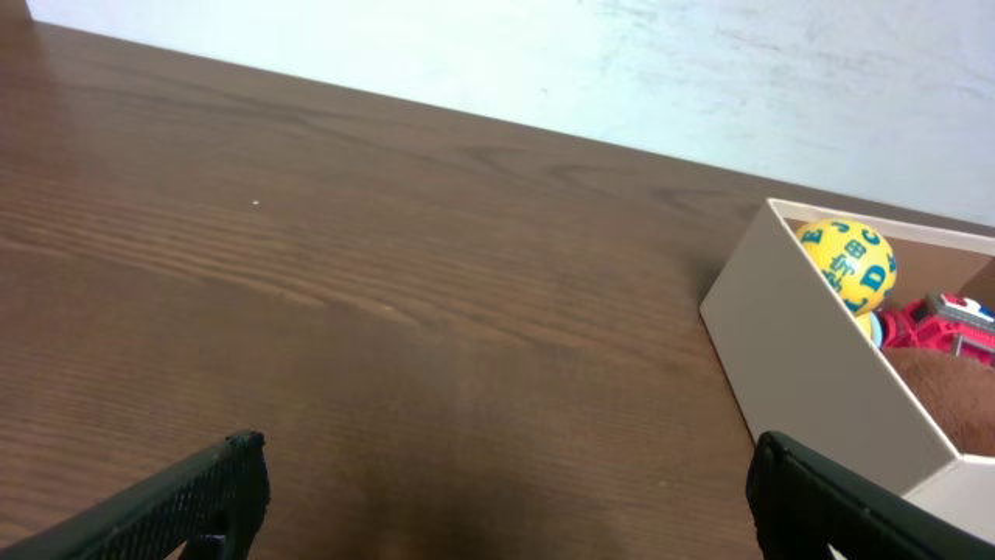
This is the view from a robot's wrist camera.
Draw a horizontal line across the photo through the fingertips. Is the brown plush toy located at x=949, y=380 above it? Yes.
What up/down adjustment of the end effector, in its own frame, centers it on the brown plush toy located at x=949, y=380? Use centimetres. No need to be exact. 8 down
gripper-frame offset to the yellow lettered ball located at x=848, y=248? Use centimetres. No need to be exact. 20 right / 4 down / 20 forward
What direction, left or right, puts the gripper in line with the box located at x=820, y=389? right
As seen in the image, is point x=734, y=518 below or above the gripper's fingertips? Below.
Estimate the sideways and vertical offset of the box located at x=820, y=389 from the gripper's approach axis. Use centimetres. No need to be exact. 16 right / 9 down
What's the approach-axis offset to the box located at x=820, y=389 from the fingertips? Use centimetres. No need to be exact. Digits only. 13
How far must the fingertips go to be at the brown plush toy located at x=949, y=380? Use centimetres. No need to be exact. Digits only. 27
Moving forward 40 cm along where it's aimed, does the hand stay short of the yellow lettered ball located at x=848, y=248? No.
